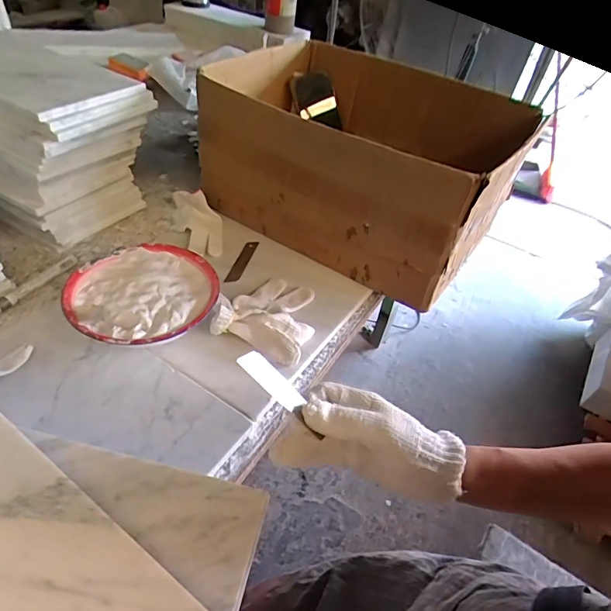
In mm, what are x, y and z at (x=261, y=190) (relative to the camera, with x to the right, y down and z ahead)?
(-64, -169, 666)

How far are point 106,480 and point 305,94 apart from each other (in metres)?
0.766

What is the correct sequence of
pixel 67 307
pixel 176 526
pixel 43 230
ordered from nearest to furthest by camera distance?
pixel 176 526
pixel 67 307
pixel 43 230

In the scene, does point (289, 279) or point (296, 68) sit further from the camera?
point (296, 68)

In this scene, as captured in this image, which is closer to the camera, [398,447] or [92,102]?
[398,447]

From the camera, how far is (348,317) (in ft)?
1.975

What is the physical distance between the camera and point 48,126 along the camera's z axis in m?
0.505

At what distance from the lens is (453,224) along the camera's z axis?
50.8cm

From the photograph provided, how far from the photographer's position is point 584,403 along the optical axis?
4.230 ft

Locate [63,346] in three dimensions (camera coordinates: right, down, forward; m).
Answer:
(-0.276, 0.046, 0.515)

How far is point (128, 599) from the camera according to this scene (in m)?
0.290

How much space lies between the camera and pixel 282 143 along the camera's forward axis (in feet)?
1.868

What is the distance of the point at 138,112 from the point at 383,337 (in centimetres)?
113.2

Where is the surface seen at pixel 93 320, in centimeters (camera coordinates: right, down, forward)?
(-23.5, 1.7, 50.1)

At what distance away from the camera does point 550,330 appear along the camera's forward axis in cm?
165.2

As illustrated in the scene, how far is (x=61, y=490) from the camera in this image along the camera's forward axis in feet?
1.097

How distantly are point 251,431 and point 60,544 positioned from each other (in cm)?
19.9

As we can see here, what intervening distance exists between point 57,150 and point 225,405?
1.172 feet

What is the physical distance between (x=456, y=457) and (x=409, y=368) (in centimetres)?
117.6

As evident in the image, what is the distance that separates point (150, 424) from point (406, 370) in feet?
3.760

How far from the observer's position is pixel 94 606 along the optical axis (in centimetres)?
28.6

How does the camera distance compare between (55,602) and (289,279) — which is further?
(289,279)

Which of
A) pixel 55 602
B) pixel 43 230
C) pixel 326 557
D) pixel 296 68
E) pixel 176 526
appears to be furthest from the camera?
pixel 326 557
